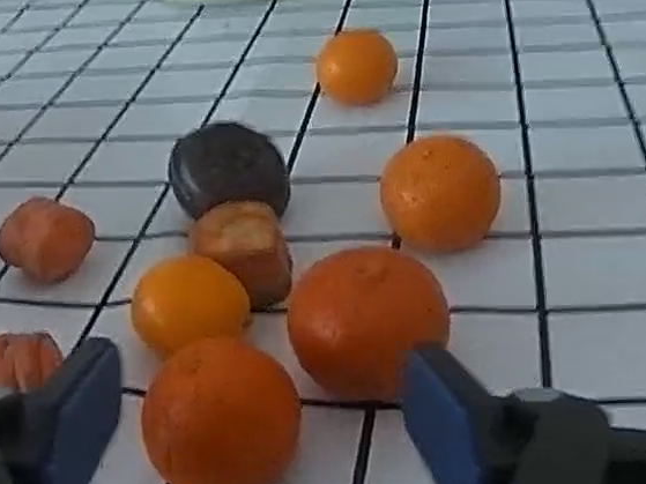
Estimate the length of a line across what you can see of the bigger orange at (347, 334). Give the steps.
True span: about 4.1 cm
Edges: (309, 377), (417, 259)
Apparent span = sqrt((417 - 309)^2 + (377 - 259)^2) = 160 px
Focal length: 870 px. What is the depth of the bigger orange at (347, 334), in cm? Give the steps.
Depth = focal length * true span / apparent span = 870 * 4.1 / 160 = 22.3 cm
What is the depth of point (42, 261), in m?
0.288
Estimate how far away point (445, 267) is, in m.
0.275
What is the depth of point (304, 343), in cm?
21.6
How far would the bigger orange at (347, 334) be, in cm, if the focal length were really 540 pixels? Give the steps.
Depth = focal length * true span / apparent span = 540 * 4.1 / 160 = 13.8 cm
